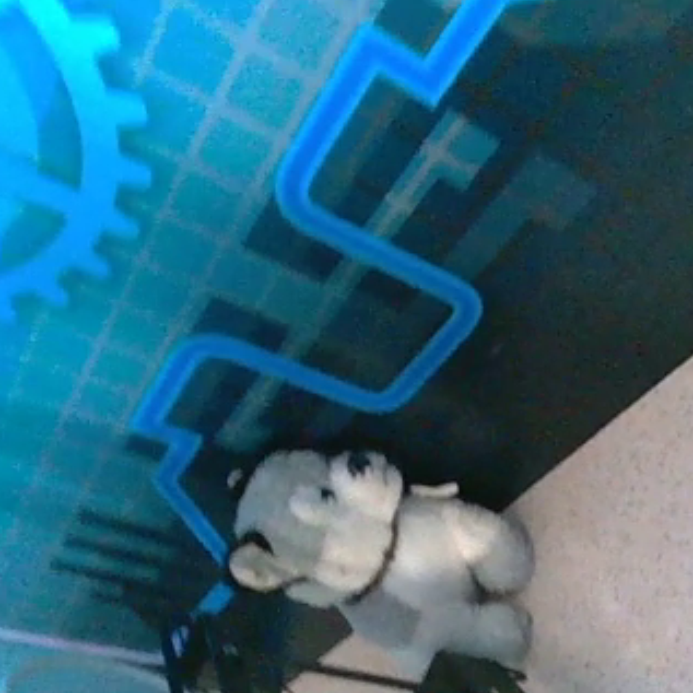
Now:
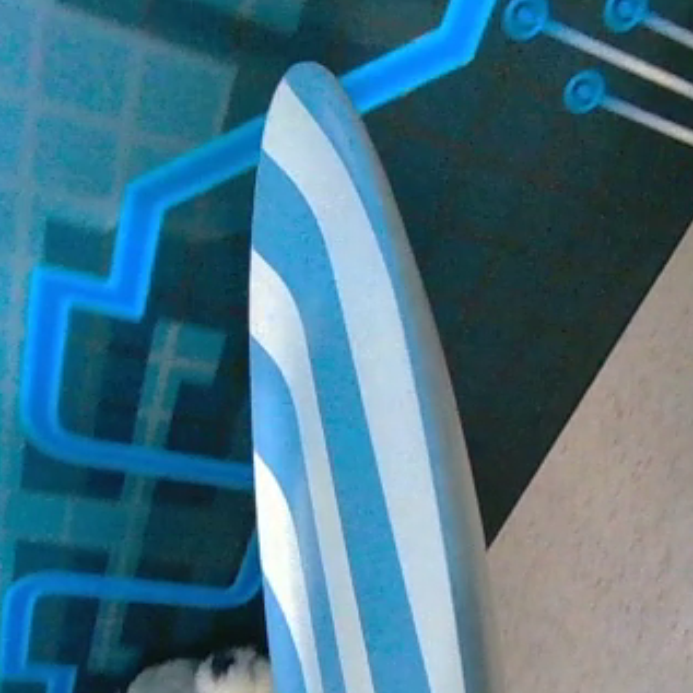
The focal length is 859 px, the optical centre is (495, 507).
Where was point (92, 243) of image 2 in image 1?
[428, 17]
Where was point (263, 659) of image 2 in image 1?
[392, 468]
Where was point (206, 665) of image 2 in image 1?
[341, 461]
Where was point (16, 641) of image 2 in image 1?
[162, 397]
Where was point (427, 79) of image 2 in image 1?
out of view
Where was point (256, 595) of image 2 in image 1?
[401, 406]
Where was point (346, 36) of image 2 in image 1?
out of view
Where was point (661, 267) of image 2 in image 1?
out of view
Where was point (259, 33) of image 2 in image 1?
out of view
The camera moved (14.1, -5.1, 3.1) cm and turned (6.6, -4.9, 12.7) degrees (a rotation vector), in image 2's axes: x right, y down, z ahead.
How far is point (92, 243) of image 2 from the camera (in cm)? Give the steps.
In image 1: (428, 17)
Lens distortion: small
Without the rotation = (428, 17) rotated by (-6.6, 4.9, -12.7) degrees = (414, 160)
Disparity in x = 414 - 92 = 322 px
Pixels from centre = 414 - 495 = -81 px
Depth = (focal length * move right - pixels from centre * move ahead) / disparity = (859 * 14.1 - (-81) * 3.1) / 322 = (12111.9 - (-251.1)) / 322 = 12363 / 322 = 38.4 cm
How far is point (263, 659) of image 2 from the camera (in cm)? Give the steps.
In image 1: (392, 468)
Lens distortion: small
Without the rotation = (392, 468) rotated by (-6.6, 4.9, -12.7) degrees = (470, 582)
Disparity in x = 470 - 263 = 207 px
Pixels from centre = 470 - 495 = -25 px
Depth = (focal length * move right - pixels from centre * move ahead) / disparity = (859 * 14.1 - (-25) * 3.1) / 207 = (12111.9 - (-77.5)) / 207 = 12189.4 / 207 = 58.9 cm
